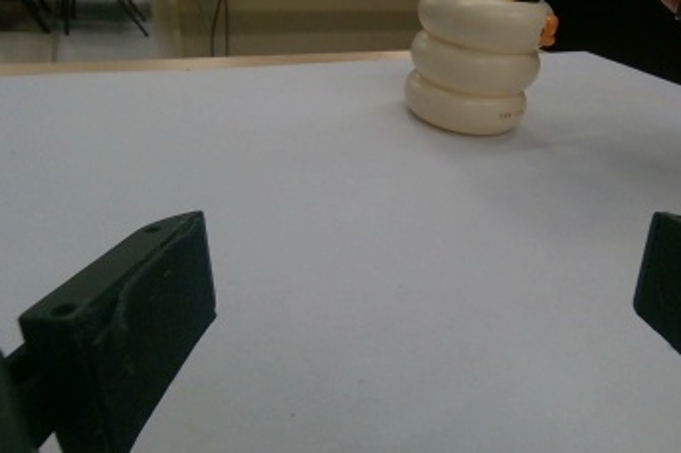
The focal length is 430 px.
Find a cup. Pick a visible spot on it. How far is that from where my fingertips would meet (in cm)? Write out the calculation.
Where the fingertips would meet: at (416, 227), depth ~ 11.2 cm
Cup: at (487, 30), depth ~ 29.4 cm
Forward = object depth - fingertip depth = 29.4 - 11.2 = 18.2 cm
Right of the fingertips ~ 6.6 cm
Down from the fingertips ~ -13.2 cm
Total distance = sqrt(forward**2 + right**2 + down**2) = sqrt(18.2**2 + 6.6**2 + (-13.2)**2) = 23.4 cm
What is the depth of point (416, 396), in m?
0.152
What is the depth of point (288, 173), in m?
0.263
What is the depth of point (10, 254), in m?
0.178
